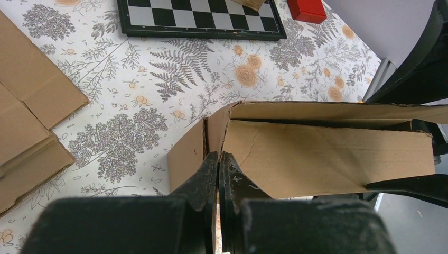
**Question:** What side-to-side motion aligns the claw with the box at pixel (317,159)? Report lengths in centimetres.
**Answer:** 8.0 cm to the right.

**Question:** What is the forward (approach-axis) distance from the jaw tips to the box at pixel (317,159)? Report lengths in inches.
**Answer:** 0.9 in.

